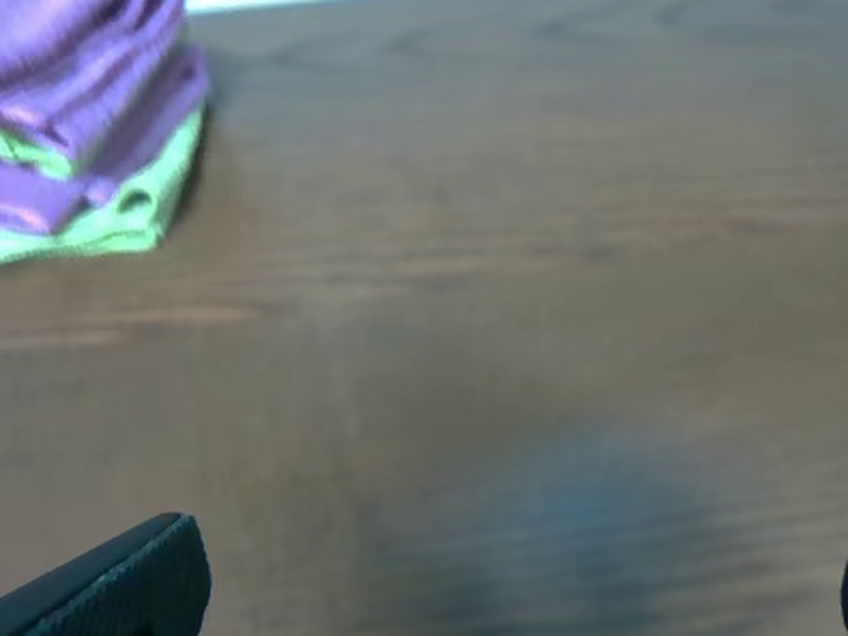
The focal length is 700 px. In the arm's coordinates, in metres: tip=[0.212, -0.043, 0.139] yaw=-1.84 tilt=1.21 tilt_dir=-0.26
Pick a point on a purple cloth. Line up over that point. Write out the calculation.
Purple cloth: pixel (7, 22)
Where the gripper would land: below the image
Offset right in the image ≈ -0.233 m
Offset up in the image ≈ 0.262 m
Image right, in the arm's axes = (cos(yaw), sin(yaw)) = (cos(-1.84), sin(-1.84)) = (-0.266, -0.964)
Image up, in the arm's axes = (-sin(yaw), cos(yaw)) = (0.964, -0.266)
Move = offset right × image right + offset up × image up = -0.233 × (-0.266, -0.964) + 0.262 × (0.964, -0.266) = (0.315, 0.155) m
Goal = tip + move = (0.212, -0.043) + (0.315, 0.155) = (0.527, 0.112) m
Length of the move = √(0.315² + 0.155²) = 0.351 m
Lined up before the move (within 0.02 m)? 0.351 ≥ 0.02, so no
